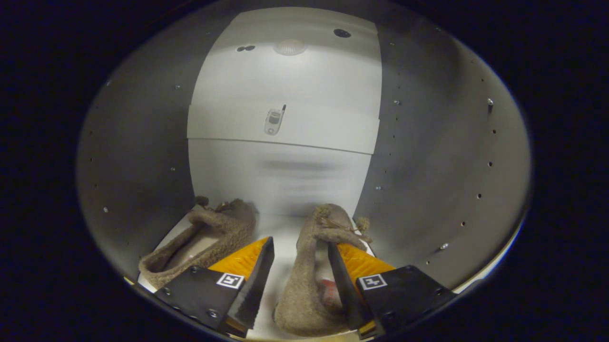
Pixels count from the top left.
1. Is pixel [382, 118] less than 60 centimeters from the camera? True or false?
true
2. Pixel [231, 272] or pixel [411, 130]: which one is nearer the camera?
pixel [231, 272]
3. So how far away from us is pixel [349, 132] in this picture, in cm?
about 25.4 centimeters
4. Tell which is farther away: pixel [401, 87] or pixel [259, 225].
pixel [259, 225]
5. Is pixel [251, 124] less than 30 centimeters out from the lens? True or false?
true
